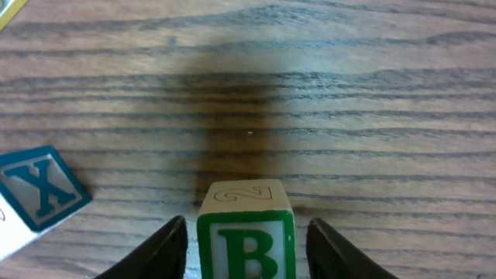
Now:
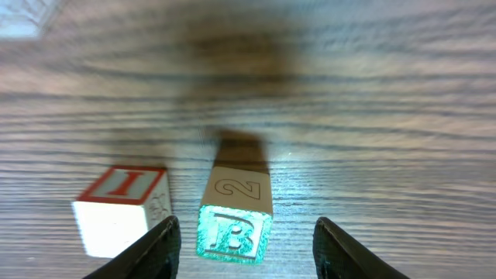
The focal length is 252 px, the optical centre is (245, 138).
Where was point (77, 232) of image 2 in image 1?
out of view
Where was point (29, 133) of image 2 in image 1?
out of view
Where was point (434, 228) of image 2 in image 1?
out of view
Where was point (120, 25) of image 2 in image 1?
[122, 241]
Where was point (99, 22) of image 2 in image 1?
[104, 234]
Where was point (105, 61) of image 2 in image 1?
[98, 266]
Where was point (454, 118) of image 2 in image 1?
out of view
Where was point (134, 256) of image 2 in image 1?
on the gripper
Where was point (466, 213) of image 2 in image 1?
out of view
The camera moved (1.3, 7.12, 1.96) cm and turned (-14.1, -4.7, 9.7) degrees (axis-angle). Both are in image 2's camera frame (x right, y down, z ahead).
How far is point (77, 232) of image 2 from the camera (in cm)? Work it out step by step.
In image 1: out of view, so can't triangulate
Estimated depth ≈ 14.9 cm
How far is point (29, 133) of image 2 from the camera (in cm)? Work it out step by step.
In image 1: out of view, so can't triangulate
Estimated depth ≈ 12.5 cm
